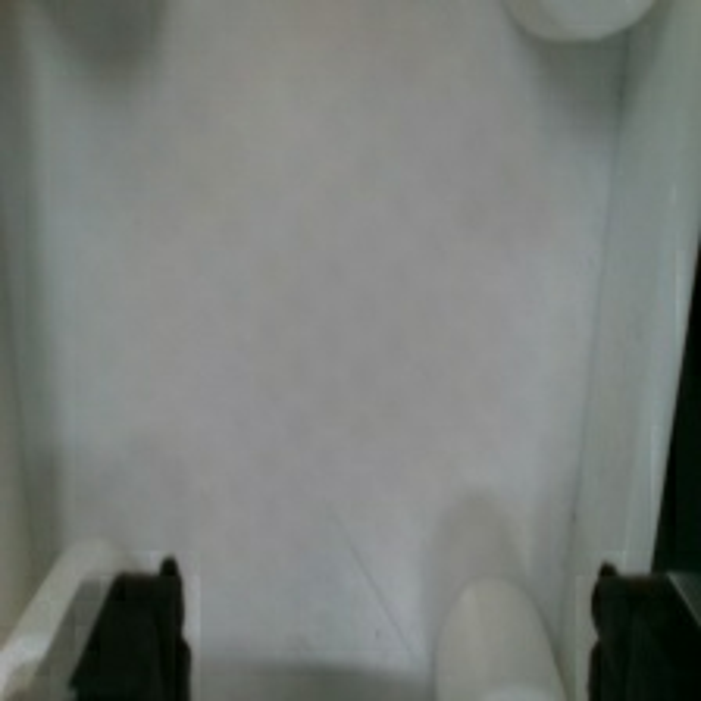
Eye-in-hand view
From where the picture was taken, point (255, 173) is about 4.8 inches away.
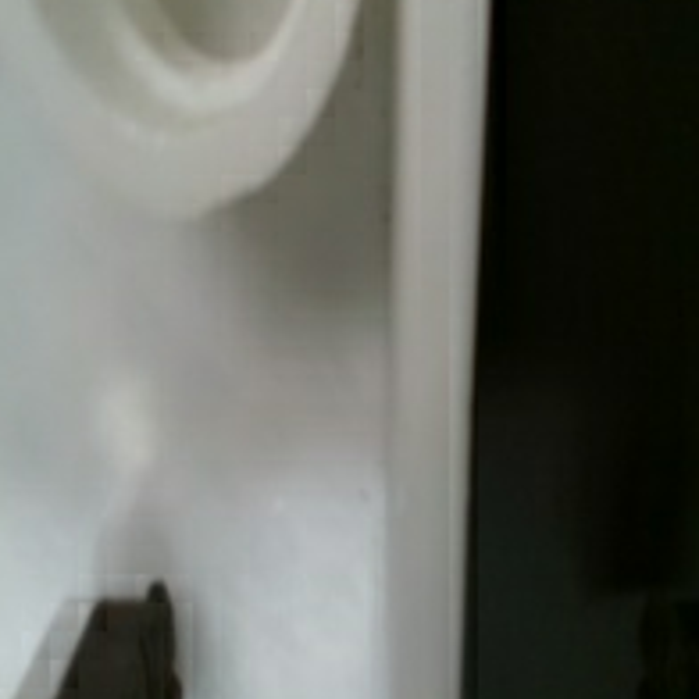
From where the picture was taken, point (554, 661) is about 3.8 inches away.
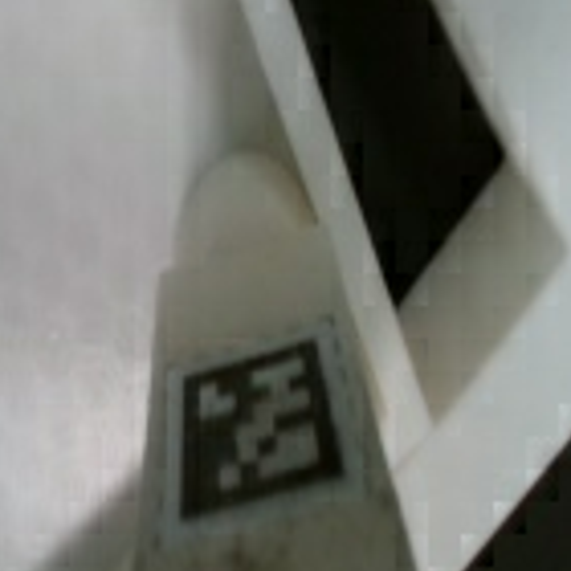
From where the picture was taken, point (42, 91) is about 5.1 inches away.
